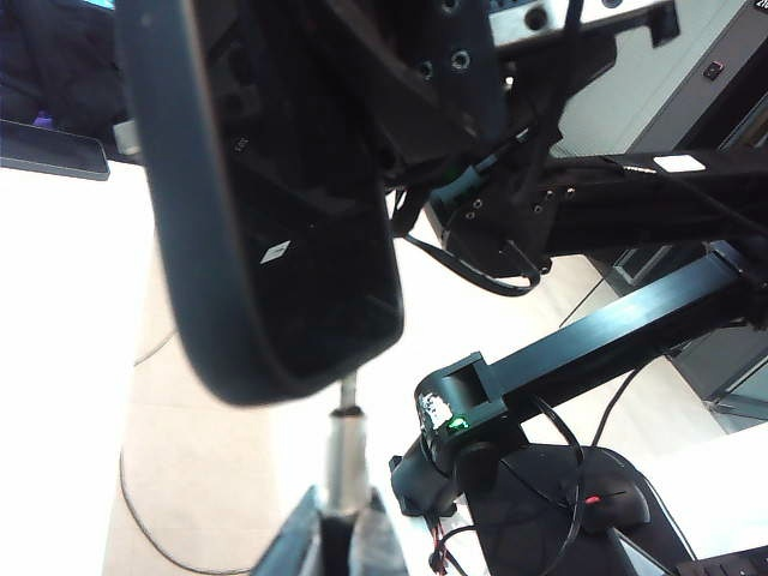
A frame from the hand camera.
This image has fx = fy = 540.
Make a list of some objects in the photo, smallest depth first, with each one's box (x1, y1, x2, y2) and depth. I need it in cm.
1. black smartphone: [118, 0, 403, 404], 8.4 cm
2. black smartphone: [0, 120, 110, 181], 59.1 cm

